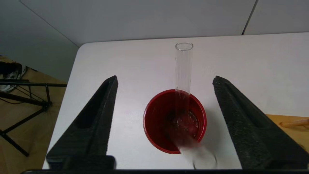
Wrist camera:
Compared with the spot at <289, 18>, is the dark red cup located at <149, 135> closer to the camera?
yes

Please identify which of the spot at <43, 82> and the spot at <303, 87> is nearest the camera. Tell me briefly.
The spot at <303, 87> is nearer.

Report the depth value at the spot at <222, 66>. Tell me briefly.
30.4 centimeters, roughly.

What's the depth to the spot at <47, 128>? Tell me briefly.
Somewhere near 128.8 centimeters.

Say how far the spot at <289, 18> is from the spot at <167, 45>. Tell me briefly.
21.6 centimeters or so.

